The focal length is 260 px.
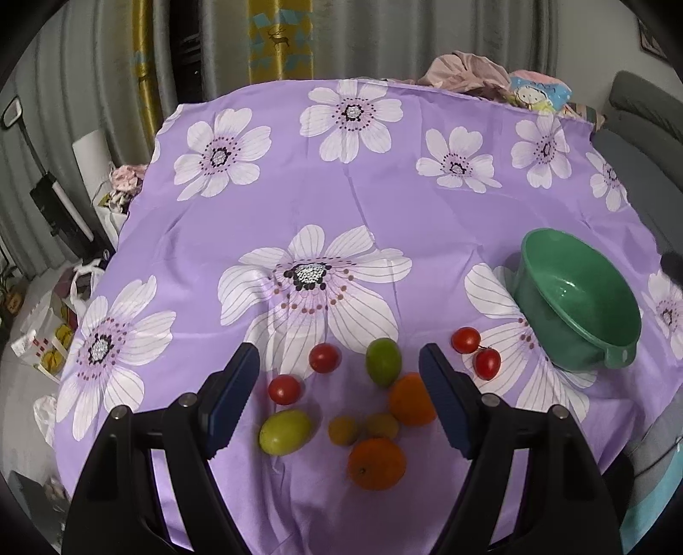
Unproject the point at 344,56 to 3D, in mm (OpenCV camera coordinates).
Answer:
(7, -863, 743)

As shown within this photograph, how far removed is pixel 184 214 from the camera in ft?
1.43

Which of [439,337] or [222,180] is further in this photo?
[222,180]

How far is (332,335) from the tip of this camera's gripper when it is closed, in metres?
0.14

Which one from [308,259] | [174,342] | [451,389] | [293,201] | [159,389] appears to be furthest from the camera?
[293,201]

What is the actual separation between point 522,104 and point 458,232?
56.9 centimetres

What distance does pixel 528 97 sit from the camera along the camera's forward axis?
0.47 meters

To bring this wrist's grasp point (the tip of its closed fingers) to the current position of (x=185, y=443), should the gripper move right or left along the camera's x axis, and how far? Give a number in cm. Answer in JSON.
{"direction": "left", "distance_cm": 4.1}

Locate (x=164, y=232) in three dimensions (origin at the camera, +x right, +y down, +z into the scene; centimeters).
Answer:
(-32.4, -8.5, 39.2)

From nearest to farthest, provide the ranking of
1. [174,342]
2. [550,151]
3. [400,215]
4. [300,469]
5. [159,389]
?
[300,469] → [159,389] → [174,342] → [400,215] → [550,151]

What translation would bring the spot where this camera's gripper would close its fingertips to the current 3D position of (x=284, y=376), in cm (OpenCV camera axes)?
(-5.0, 5.0, 8.2)

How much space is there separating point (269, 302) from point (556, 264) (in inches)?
15.82

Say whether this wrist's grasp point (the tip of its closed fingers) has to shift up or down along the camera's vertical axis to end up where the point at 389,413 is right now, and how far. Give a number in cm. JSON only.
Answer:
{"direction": "down", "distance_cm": 7.5}

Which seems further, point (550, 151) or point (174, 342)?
point (550, 151)

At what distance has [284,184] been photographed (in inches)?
19.90

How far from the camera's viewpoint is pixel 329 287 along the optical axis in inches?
11.46

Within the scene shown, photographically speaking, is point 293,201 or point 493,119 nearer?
point 293,201

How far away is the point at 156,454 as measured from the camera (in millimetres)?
161

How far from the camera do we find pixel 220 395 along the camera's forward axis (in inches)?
2.87

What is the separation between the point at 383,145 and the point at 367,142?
0.04m

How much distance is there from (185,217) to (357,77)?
862 millimetres

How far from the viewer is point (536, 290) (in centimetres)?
20.8

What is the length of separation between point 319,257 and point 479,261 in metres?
0.21

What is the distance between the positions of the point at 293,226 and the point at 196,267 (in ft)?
0.54

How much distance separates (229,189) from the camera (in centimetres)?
49.9

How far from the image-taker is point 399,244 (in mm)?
361

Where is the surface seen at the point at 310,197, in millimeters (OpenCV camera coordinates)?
(-59, -152, 467)
